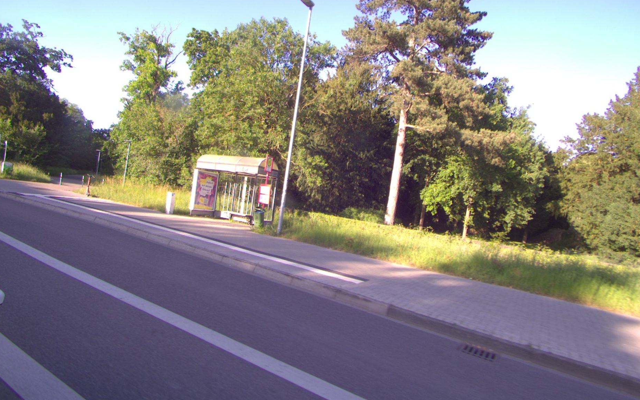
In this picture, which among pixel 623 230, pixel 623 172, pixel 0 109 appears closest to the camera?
pixel 623 230

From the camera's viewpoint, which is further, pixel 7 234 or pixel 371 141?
pixel 371 141

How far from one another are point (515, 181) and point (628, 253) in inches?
533

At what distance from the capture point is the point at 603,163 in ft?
118

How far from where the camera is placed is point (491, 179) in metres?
31.8

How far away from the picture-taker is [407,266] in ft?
33.1

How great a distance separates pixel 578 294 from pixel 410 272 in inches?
153

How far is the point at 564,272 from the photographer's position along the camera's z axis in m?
9.07

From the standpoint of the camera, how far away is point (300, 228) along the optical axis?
540 inches

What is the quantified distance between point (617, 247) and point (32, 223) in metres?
36.3

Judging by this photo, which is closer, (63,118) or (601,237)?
(601,237)

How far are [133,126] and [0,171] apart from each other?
10.3 metres

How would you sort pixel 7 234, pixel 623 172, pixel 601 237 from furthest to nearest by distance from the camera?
pixel 623 172 > pixel 601 237 > pixel 7 234

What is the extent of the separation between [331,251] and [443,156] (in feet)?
129

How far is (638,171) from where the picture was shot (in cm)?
2843

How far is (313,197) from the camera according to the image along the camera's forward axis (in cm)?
3996

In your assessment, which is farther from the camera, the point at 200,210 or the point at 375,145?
the point at 375,145

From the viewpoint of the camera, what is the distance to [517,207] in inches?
1352

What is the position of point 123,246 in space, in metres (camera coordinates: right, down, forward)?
(-4.49, 1.03, 7.89)

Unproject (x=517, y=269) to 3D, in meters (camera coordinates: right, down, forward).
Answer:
(5.39, 1.83, 9.23)

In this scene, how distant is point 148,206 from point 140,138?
56.3 feet

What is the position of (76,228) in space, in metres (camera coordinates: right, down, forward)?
(-6.67, 0.75, 9.46)

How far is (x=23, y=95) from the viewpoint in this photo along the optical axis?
47.9 meters
